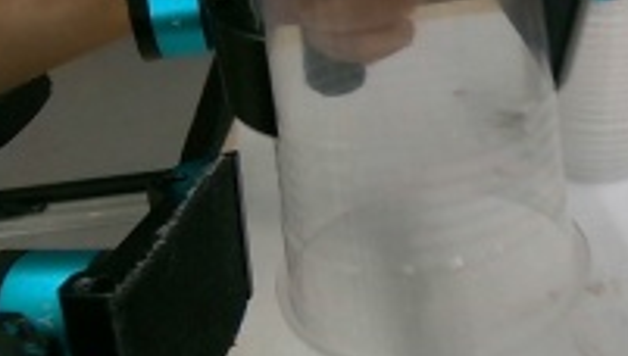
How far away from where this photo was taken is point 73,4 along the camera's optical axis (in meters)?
0.320

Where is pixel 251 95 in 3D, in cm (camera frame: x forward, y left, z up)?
(12.1, 1.0, 1.4)

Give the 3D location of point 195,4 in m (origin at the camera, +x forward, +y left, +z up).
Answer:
(0.125, 0.021, 0.031)

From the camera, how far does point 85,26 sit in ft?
1.074

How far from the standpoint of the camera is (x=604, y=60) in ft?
0.975

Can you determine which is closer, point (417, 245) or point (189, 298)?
point (189, 298)

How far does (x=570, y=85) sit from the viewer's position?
0.312m

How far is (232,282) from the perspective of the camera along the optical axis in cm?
9.8

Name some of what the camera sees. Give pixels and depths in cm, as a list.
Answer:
- inverted cup (417,82): 10.7 cm

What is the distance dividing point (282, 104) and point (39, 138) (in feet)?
5.839

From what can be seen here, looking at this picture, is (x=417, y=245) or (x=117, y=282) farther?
(x=417, y=245)

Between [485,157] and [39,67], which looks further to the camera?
[39,67]

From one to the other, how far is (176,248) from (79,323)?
0.57 inches

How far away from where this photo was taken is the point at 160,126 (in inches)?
68.17

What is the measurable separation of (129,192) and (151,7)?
145.8cm

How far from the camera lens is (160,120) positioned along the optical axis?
1.762 meters

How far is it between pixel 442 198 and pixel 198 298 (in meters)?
0.047

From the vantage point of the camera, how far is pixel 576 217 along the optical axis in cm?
31.3
